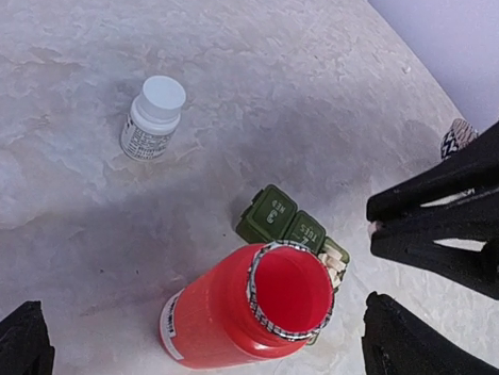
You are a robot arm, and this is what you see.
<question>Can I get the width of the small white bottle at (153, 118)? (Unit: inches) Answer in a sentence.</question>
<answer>To grasp the small white bottle at (153, 118), the gripper must open about 1.3 inches.</answer>
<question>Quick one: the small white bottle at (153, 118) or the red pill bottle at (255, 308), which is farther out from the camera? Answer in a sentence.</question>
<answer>Of the red pill bottle at (255, 308) and the small white bottle at (153, 118), the one sitting further away is the small white bottle.</answer>
